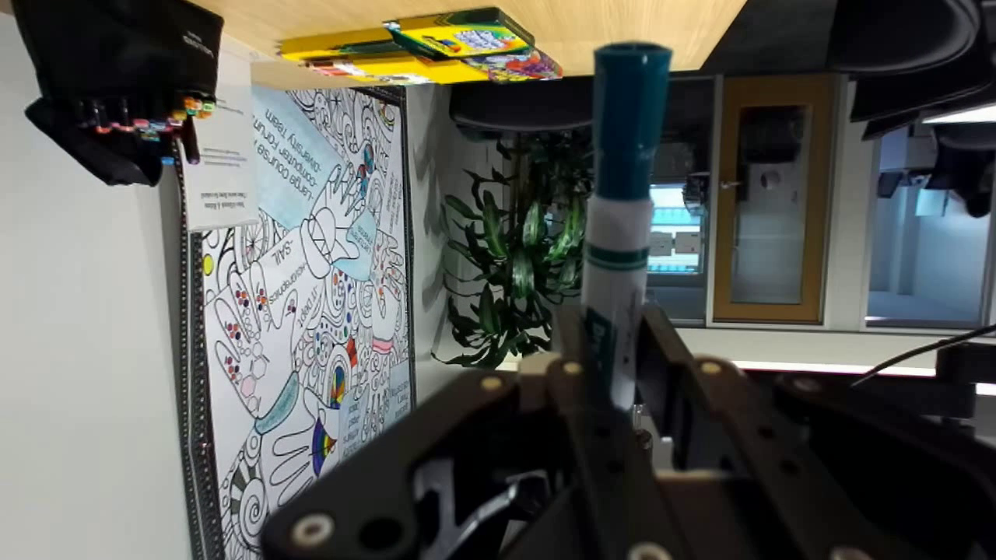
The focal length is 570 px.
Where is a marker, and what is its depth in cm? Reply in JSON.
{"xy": [631, 63], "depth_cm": 12.1}
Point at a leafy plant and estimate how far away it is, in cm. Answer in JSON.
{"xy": [520, 243], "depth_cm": 239.3}
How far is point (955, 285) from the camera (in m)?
4.448
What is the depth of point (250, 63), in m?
1.006
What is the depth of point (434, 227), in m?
2.544
